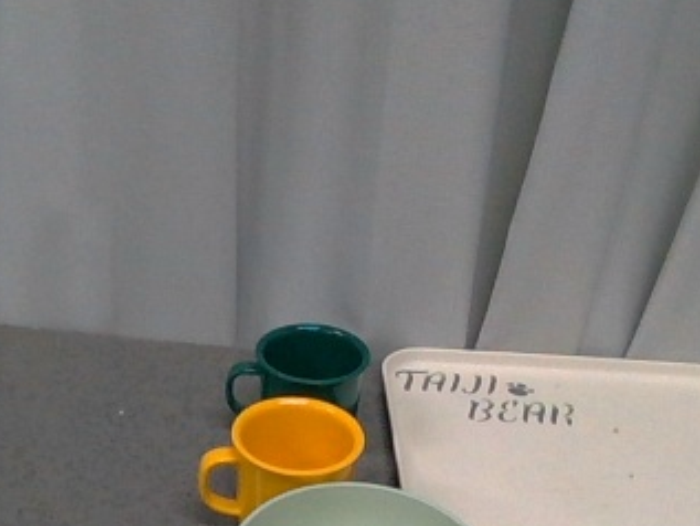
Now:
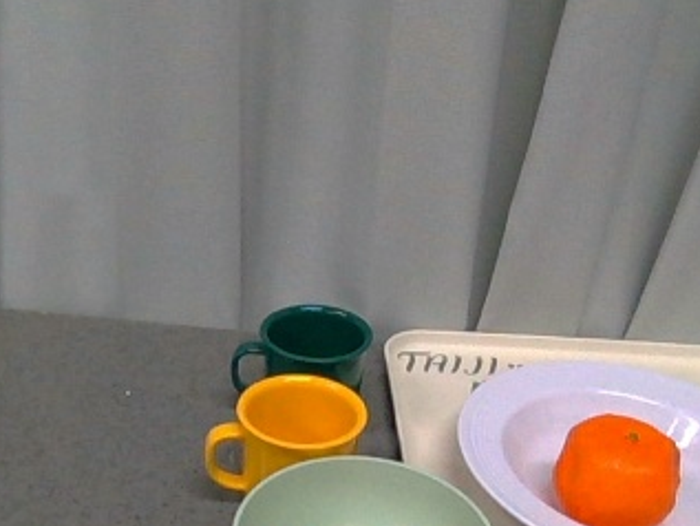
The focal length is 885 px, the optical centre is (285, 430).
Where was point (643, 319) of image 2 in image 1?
[645, 337]
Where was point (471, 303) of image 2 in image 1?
[470, 321]
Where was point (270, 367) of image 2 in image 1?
[266, 389]
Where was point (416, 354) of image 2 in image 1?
[414, 373]
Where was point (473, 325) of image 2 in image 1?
[472, 343]
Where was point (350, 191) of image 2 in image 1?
[347, 207]
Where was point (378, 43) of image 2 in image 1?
[377, 58]
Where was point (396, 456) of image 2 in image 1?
[393, 479]
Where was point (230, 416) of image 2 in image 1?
[225, 439]
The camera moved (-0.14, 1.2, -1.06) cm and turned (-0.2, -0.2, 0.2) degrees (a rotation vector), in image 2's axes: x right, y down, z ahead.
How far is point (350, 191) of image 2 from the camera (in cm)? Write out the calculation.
In image 1: (347, 207)
Lens distortion: small
With the camera's turn undone = (347, 207) rotated by (0.2, 0.2, -0.2) degrees = (349, 203)
Shift in y = 203 - 191 = 12 px
Pixels from centre = 203 - 430 = -227 px
Depth = (focal length · move down - pixels from centre · move ahead) / shift = (885 · 1.2 - (-227) · (-1.06)) / 12 = (1062 - 240.62) / 12 = 821.38 / 12 = 68.4 cm
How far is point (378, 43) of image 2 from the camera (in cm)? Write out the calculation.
In image 1: (377, 58)
Lens distortion: small
With the camera's turn undone = (377, 58) rotated by (0.2, 0.2, -0.2) degrees = (379, 54)
Shift in y = 54 - 43 = 11 px
Pixels from centre = 54 - 430 = -376 px
Depth = (focal length · move down - pixels from centre · move ahead) / shift = (885 · 1.2 - (-376) · (-1.06)) / 11 = (1062 - 398.56) / 11 = 663.44 / 11 = 60.3 cm
